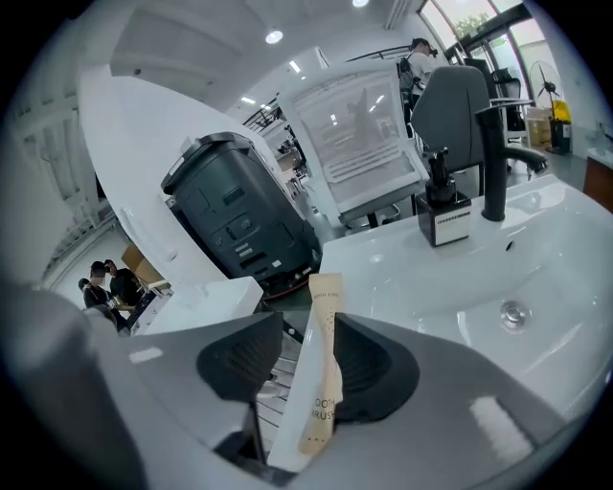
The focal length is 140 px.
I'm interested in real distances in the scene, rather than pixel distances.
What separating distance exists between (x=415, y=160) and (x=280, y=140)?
218.77 inches

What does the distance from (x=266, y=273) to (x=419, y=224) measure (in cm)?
81.9

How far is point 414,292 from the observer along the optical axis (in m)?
0.155

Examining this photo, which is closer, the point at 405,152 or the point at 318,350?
the point at 318,350

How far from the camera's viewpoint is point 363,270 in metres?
0.224

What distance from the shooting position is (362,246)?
26.6 centimetres

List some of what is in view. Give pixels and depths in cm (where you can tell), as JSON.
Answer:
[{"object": "black soap dispenser", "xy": [442, 211], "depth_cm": 15.0}, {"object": "black faucet", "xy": [493, 162]}, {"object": "white sink counter", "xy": [402, 262], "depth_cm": 19.5}, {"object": "slim beige toothbrush packet", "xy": [331, 380]}]

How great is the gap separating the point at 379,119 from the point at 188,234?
109.5 centimetres

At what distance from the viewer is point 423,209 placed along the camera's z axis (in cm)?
17.8

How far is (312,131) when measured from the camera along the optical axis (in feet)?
1.382

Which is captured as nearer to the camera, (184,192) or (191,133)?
(184,192)

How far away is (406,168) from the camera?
1.599ft

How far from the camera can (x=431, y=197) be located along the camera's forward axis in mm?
163

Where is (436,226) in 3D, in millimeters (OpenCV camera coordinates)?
(177, -22, 161)

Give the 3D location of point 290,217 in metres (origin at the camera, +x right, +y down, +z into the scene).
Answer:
(-0.108, -0.149, 0.852)

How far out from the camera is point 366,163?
498mm

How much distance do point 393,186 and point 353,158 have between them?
184mm

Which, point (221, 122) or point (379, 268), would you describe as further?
point (221, 122)
